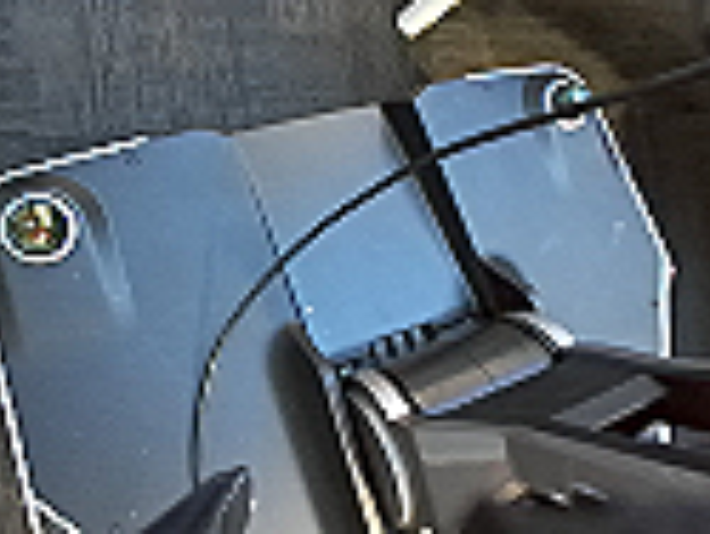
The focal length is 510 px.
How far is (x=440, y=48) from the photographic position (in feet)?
2.804

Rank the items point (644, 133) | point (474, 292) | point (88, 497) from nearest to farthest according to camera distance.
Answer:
point (88, 497), point (474, 292), point (644, 133)

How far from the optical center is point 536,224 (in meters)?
0.526

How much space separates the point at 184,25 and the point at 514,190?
49.8 cm

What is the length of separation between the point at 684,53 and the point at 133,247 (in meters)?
1.193

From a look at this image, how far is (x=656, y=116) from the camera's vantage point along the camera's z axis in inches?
43.29

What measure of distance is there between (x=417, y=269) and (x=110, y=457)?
30.8 cm

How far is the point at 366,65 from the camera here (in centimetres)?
79.7

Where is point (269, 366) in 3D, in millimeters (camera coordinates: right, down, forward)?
(-70, 82, 412)

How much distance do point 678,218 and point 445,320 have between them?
0.829 meters

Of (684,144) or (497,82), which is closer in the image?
(497,82)

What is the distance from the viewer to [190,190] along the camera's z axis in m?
0.423

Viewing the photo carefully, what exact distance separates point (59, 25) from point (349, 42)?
40.3 cm

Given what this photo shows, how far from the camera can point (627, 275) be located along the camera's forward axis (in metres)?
0.552

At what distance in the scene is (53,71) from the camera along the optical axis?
24.39 inches

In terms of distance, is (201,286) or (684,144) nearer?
(201,286)

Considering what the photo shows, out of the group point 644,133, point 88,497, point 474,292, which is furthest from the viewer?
point 644,133

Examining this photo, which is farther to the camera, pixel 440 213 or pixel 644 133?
pixel 644 133

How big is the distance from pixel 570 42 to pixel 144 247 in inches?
36.35

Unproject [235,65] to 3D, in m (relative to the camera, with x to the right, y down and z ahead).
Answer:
(-0.169, -0.285, 0.715)

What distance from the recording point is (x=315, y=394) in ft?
1.369

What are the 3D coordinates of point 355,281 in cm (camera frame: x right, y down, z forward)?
(-0.1, 1.3, 46.8)

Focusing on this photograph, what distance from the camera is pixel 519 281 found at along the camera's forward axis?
490 mm
